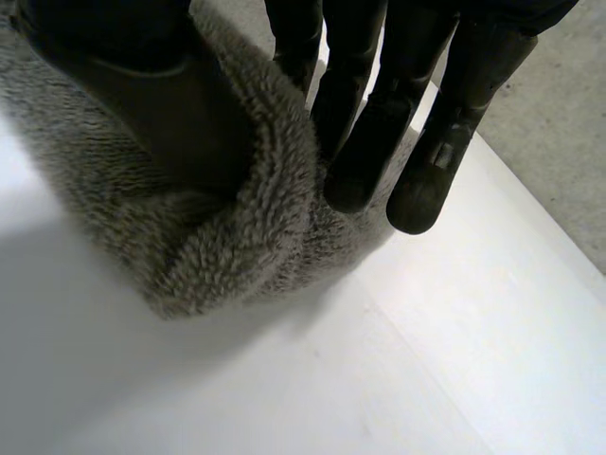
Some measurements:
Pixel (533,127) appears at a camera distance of 23.0 in.
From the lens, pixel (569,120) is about 21.9 in away.
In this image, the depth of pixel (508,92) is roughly 23.1 in.
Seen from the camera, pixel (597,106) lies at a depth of 21.0 in.
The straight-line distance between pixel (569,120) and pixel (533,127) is 1.8 in.
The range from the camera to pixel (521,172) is 24.0 in.
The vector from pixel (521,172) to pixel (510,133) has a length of 2.7 in.
